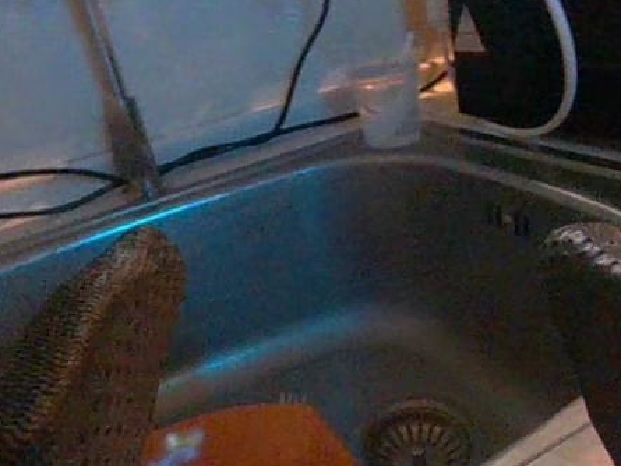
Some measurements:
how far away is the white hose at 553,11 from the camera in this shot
32.1 cm
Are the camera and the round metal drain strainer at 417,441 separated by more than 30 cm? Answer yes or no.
Yes
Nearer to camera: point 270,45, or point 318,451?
Point 318,451
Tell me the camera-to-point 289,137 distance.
60.3 cm
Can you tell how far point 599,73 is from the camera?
40.0 cm
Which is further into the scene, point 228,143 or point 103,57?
Point 228,143
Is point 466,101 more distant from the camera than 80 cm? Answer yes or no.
No
